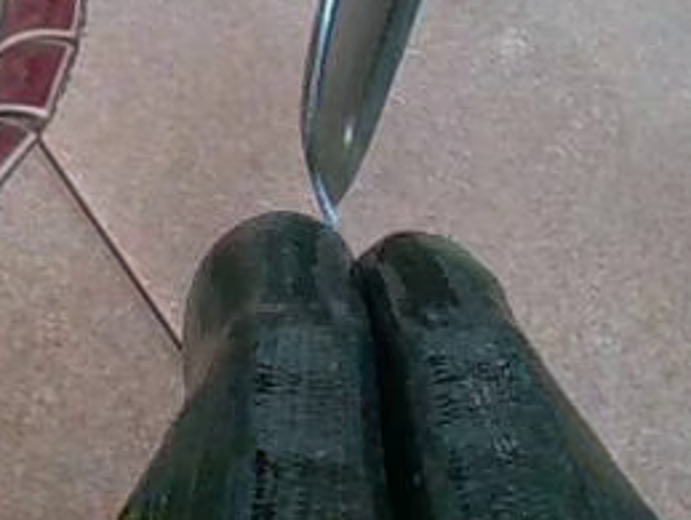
Is pixel (361, 105) nearer the camera than pixel (668, 364) is?
yes

Looking at this photo, what's the depth of pixel (233, 172), in millimeters? Tell me briefly.
182 millimetres, roughly.

Quick check: how far is pixel (361, 105) from pixel (278, 409), in millimeters? Tell me briefly.
Roughly 65 millimetres.

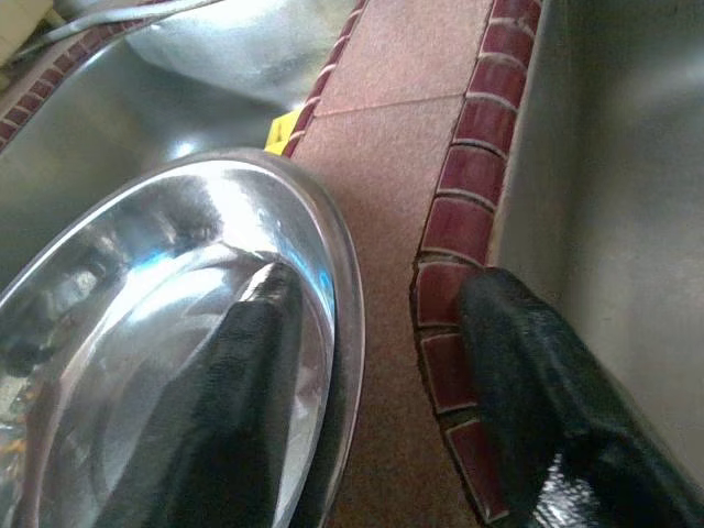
Is pixel (290, 292) nearer the camera than pixel (28, 454) is?
yes

Looking at this photo, what's the depth of pixel (140, 230), in millimeters? Tell me briefly.
173 millimetres, roughly.

Quick check: how far is pixel (28, 454) from pixel (290, 292), in millimeters? Tell me briefly.
Roughly 131 millimetres.

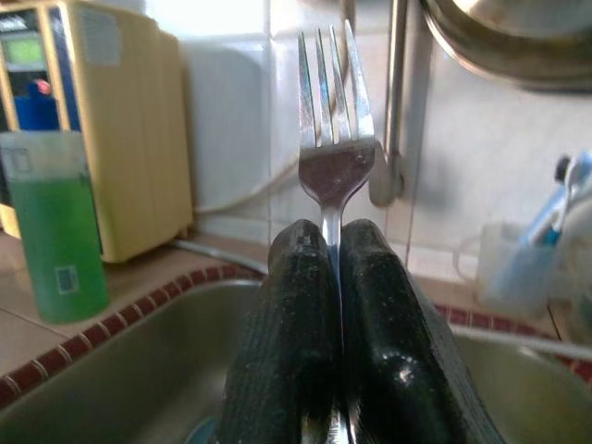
Is pixel (485, 30) nearer the camera than pixel (132, 154) is?
yes

Looking at this photo, what's the depth of pixel (498, 154), in millimeters? Tell me briefly.
384 millimetres, roughly.

Quick check: how far is pixel (498, 154) from pixel (396, 136), in millimeters? Tell me briefly.
Roughly 106 millimetres.

